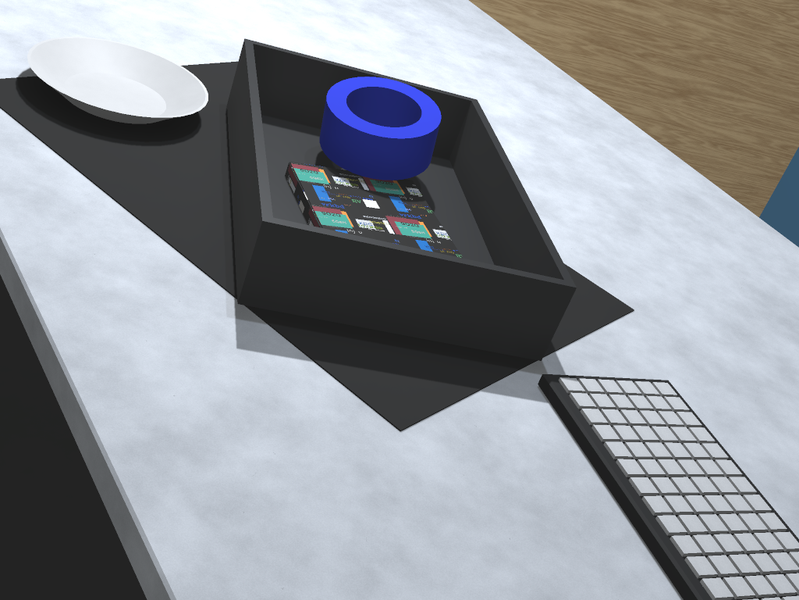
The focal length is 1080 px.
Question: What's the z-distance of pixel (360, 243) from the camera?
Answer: Looks like 81.7 centimeters.

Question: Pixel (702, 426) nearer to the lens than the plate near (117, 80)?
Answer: yes

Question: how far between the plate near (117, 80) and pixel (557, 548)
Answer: Roughly 66.7 centimeters in a straight line.

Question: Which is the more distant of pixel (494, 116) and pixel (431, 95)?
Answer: Pixel (494, 116), I'd say.

